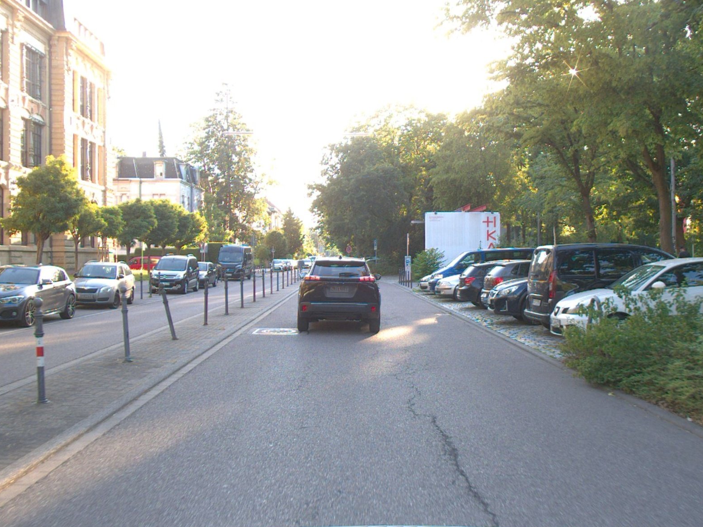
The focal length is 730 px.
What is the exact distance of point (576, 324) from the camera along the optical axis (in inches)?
428

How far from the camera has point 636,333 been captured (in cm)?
848

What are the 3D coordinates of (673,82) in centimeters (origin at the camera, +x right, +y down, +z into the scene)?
(733, -392, 1632)

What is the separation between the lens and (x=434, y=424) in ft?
22.6

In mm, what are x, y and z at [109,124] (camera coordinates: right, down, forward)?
(-20189, -11124, 61013)

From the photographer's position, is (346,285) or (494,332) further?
(494,332)

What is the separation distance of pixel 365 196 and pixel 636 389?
192 feet

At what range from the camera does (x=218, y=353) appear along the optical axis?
466 inches

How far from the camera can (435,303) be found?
26.6 metres

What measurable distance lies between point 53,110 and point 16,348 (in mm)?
42690

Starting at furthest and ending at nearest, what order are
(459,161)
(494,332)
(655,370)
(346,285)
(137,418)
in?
(459,161), (494,332), (346,285), (655,370), (137,418)

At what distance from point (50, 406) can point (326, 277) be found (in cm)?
760

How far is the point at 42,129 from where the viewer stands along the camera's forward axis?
51.0 m

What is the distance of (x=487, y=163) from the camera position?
5191 cm

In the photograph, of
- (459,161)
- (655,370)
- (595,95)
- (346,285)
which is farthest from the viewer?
(459,161)

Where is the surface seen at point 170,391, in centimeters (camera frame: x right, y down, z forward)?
(-211, 142, 851)

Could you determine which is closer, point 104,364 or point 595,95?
point 104,364

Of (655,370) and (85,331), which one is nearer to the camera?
(655,370)

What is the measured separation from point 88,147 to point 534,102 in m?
41.5

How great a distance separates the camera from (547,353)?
1195 cm

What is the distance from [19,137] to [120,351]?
39392 millimetres

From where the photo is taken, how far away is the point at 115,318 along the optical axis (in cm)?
2070

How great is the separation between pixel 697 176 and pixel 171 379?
112 ft
